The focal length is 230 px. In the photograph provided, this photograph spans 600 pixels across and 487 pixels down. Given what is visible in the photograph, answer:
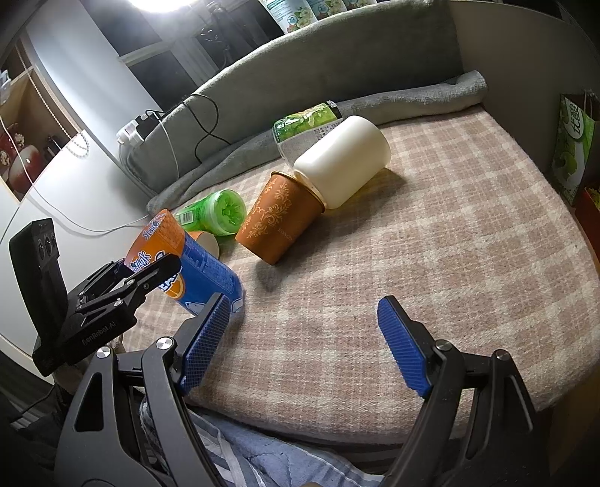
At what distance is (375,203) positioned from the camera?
237 mm

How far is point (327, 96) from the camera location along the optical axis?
0.339m

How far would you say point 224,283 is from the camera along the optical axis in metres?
0.208

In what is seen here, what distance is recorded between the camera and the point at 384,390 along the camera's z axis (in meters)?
0.128

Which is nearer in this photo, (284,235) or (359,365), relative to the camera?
(359,365)

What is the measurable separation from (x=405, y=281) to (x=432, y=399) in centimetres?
13.1

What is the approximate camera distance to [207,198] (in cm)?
30.0

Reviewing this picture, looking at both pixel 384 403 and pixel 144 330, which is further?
pixel 144 330

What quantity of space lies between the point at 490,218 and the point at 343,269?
0.148 meters

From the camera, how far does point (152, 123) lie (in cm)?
42.6

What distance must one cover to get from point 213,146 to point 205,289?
0.367m

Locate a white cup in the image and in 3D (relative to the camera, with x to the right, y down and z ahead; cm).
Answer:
(343, 161), at (4.1, -7.4, 21.7)

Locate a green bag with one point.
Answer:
(572, 146)

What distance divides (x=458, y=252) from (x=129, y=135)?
682 mm

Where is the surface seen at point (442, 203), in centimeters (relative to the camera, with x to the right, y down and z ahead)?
(13.8, -3.3, 19.4)

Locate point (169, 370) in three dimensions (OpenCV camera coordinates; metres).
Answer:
(-0.046, 0.046, 0.061)

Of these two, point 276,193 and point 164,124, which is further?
point 164,124

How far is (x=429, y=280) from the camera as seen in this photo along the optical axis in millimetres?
160

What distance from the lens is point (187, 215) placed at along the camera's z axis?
12.76 inches
